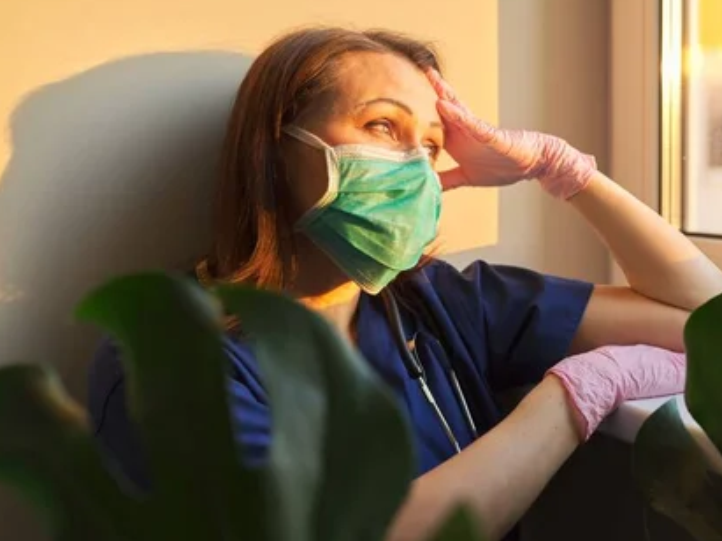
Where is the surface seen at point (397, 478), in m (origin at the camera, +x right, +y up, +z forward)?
(0.02, -0.09, 0.42)

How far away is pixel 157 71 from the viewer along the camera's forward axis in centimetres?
113

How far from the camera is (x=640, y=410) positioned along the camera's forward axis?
103 cm

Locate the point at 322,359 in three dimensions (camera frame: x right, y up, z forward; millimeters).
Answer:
(-17, -39, 427)

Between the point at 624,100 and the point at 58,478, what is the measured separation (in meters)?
1.19

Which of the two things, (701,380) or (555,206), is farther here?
(555,206)

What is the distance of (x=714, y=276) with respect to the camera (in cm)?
121

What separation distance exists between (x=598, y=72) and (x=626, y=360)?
571mm

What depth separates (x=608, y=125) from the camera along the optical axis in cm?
147

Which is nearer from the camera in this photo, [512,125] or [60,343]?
[60,343]

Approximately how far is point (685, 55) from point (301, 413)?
1.18 m

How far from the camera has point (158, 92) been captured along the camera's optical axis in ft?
3.73

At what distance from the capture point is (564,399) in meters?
1.00

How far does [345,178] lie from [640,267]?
440mm

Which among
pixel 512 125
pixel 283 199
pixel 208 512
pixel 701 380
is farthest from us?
pixel 512 125

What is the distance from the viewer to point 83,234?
1.11 meters

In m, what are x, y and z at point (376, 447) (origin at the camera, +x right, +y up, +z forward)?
(0.01, -0.08, 0.42)

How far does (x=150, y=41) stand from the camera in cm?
112

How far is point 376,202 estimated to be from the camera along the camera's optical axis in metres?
1.02

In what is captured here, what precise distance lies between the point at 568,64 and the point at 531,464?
27.9 inches

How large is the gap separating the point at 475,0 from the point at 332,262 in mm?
468

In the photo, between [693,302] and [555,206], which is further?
[555,206]

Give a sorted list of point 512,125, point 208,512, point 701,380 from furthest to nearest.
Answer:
point 512,125, point 701,380, point 208,512
